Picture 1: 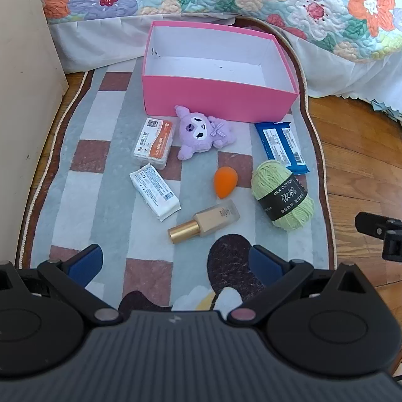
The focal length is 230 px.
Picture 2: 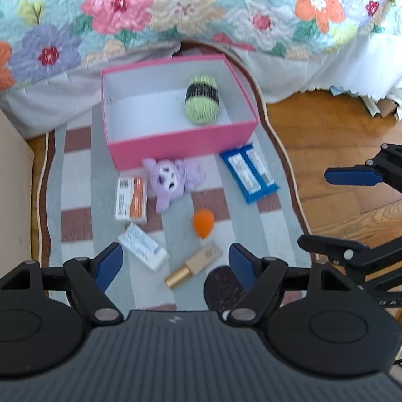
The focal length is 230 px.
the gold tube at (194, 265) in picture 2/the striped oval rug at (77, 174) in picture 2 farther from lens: The striped oval rug.
